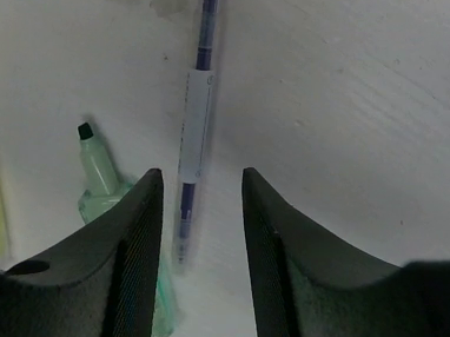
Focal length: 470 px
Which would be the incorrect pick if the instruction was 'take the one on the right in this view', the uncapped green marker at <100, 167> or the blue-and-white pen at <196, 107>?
the uncapped green marker
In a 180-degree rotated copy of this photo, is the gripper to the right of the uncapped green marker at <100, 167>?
no
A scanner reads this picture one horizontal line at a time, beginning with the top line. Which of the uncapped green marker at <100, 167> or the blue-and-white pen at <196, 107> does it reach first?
the blue-and-white pen
